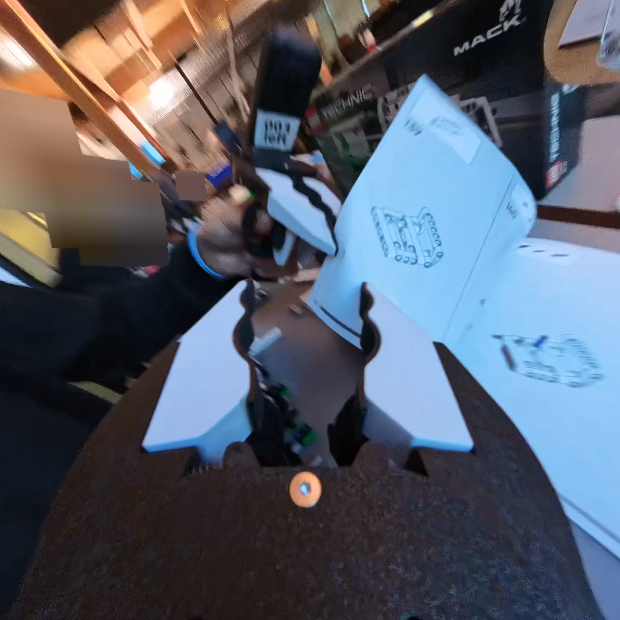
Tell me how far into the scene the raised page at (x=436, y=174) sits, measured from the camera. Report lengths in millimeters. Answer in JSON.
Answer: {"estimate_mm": 155}
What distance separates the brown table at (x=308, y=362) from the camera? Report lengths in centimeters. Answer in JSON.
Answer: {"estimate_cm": 30.5}
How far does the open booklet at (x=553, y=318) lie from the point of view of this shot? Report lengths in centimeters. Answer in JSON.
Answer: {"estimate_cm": 18.7}
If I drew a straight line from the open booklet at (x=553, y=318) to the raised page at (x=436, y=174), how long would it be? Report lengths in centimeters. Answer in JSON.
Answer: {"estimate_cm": 13.6}
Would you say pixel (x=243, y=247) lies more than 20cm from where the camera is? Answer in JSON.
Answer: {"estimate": true}
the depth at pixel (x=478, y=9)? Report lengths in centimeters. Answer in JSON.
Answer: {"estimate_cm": 21.2}
